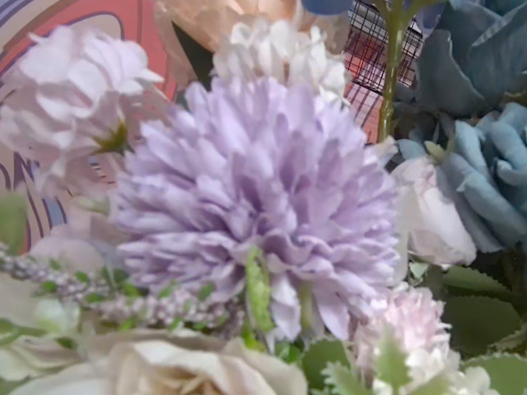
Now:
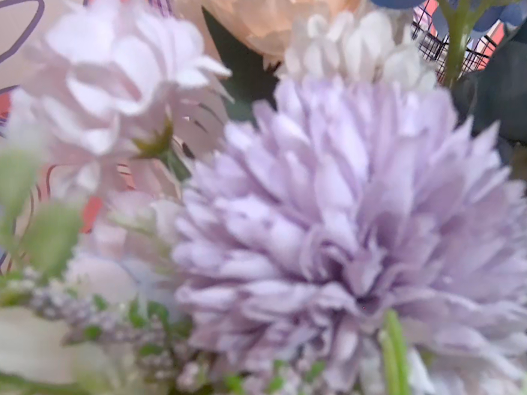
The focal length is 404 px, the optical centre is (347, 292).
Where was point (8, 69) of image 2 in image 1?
hidden
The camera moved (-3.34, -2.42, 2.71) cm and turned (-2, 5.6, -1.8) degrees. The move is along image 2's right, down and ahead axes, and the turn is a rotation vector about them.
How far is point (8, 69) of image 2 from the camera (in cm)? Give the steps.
In image 1: hidden, so can't triangulate
Estimated depth ≈ 40.4 cm
